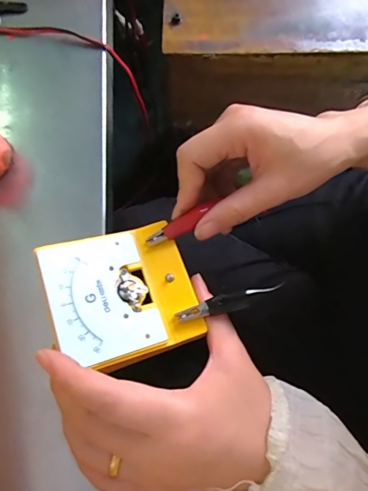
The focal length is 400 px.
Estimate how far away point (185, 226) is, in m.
0.267
